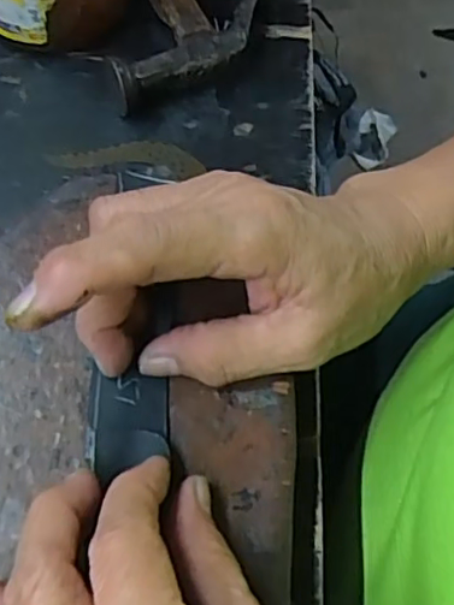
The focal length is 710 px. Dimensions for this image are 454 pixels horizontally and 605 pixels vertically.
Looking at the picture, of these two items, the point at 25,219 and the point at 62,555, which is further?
the point at 25,219

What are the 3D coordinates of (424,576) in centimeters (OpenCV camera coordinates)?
(7.1, 9.8, 26.7)

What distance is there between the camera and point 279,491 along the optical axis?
25.6 cm

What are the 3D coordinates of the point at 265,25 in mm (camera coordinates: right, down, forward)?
(21, -149, 367)

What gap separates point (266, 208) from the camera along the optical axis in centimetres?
23.0

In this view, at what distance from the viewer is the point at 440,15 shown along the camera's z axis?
4.465 feet

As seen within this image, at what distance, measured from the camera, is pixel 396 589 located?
28.0 centimetres

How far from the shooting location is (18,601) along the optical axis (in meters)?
0.191

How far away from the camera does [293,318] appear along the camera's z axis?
24.4 cm

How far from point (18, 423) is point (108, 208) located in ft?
0.275

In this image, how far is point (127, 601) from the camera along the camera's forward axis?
183mm

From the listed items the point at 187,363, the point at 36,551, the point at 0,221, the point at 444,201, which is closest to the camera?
the point at 36,551

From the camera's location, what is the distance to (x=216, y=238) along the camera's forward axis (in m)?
0.219

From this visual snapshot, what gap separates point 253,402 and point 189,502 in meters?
0.047

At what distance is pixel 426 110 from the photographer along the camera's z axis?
1.307 meters

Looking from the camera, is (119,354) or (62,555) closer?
(62,555)

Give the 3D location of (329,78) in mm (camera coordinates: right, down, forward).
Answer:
(108, -236, 724)

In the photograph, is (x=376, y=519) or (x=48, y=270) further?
(x=376, y=519)

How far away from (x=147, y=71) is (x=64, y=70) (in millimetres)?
52

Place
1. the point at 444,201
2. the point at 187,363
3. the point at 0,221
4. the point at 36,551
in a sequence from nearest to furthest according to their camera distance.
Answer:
1. the point at 36,551
2. the point at 187,363
3. the point at 444,201
4. the point at 0,221

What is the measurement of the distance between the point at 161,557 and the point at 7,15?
261 millimetres

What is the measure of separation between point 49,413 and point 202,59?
180 mm

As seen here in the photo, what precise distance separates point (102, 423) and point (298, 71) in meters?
0.210
